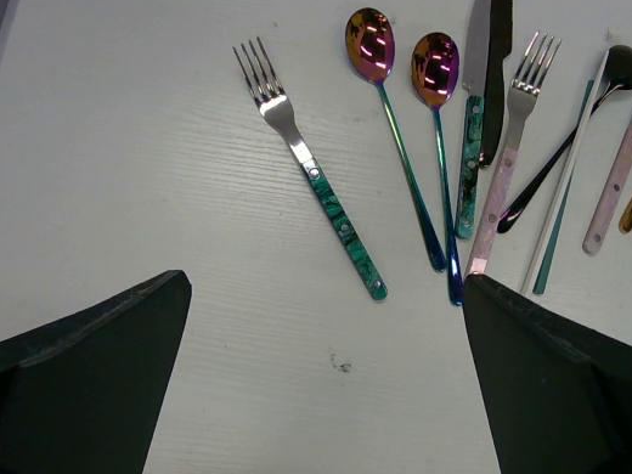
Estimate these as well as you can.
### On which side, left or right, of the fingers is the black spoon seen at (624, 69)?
Right

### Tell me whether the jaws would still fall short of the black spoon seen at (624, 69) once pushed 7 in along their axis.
Yes

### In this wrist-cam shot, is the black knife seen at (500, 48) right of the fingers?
Yes

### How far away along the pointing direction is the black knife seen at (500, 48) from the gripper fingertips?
0.277 m

